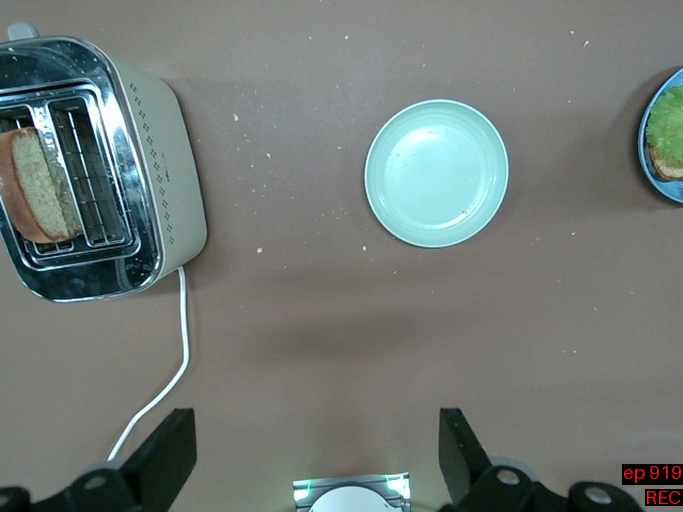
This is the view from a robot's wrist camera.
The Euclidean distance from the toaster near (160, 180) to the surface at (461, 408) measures 552 millimeters.
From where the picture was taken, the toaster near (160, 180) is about 431 millimeters away.
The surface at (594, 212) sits 603 millimeters from the camera.
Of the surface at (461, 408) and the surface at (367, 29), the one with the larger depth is the surface at (461, 408).
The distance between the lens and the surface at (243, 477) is 681 millimeters.
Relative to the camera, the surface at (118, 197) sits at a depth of 399 millimeters.
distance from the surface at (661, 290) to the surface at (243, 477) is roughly 729 millimeters
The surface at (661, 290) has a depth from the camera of 634 millimeters.
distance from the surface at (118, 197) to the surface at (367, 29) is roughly 374 millimeters
